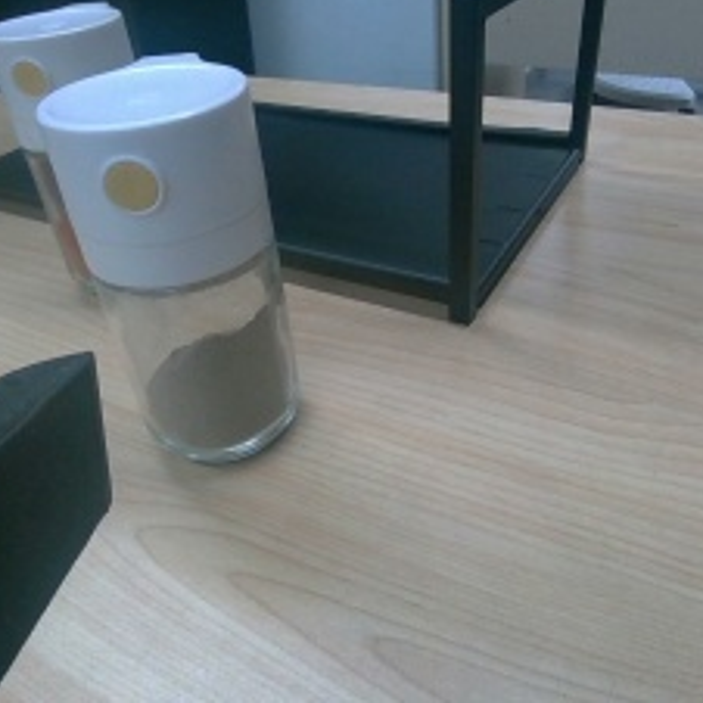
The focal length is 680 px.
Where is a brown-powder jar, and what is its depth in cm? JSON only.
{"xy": [181, 262], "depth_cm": 20.4}
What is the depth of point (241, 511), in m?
0.25
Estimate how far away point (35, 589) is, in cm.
7.4
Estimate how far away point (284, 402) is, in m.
0.26
